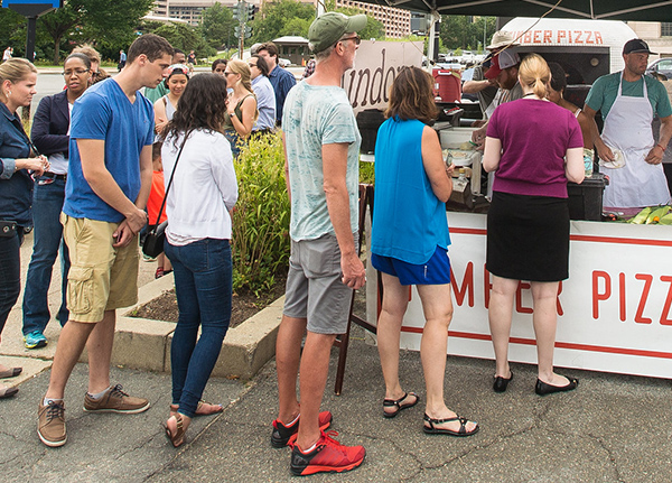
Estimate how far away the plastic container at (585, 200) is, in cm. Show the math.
Opposite edges: (594, 173), (594, 221)
True size ≈ 29.3 cm
Size in pixels = 221 − 173 = 48 px
Focal length ≈ 690 px
Distance = focal length × true size ÷ size in pixels = 690 × 29.3 ÷ 48 = 421.2 cm
